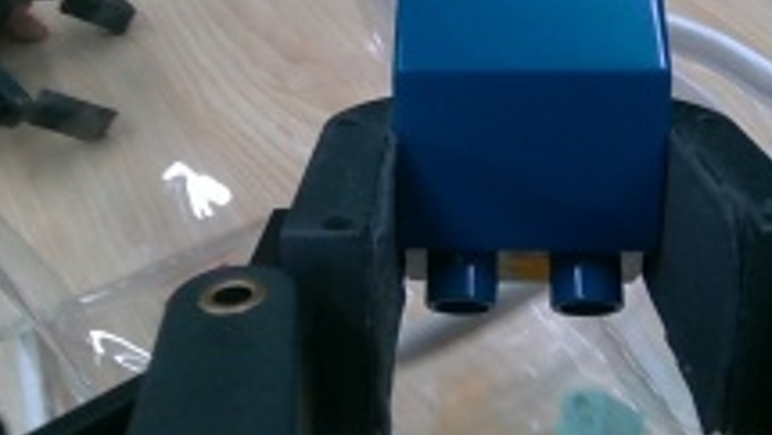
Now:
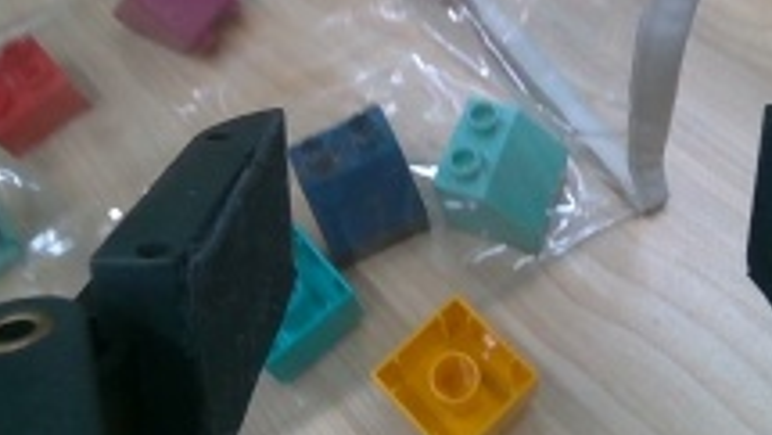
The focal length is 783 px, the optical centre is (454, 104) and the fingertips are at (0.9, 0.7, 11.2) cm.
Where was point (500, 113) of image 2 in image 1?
[594, 401]
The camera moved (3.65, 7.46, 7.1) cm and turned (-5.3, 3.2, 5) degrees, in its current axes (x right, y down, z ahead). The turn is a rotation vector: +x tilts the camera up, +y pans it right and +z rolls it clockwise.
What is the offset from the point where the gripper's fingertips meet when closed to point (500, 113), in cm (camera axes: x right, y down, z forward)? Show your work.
In image 1: (594, 401)
Lens distortion: small
Without the rotation = (594, 401) rotated by (5.3, -3.2, -5) degrees = (567, 308)
Shift in y = 308 - 113 = 195 px
Pixels from centre = 308 - 104 = 204 px
Depth = (focal length * move down - pixels from centre * move ahead) / shift = (783 * 7.46 - 204 * 7.1) / 195 = (5841.18 - 1448.4) / 195 = 4392.78 / 195 = 22.5 cm
Right of the camera = (x - centre x) * depth / focal length = (500 - 454) * 22.5 / 783 = 1.3 cm
Down from the camera = (y - centre y) * depth / focal length = (113 - 104) * 22.5 / 783 = 0.3 cm
From the fingertips = (right, down, depth) - fingertips = (1.3, 0.3, 22.5) - (0.9, 0.7, 11.2) = (0.4, -0.4, 11.3) cm
Would the fingertips close on that exact spot? no
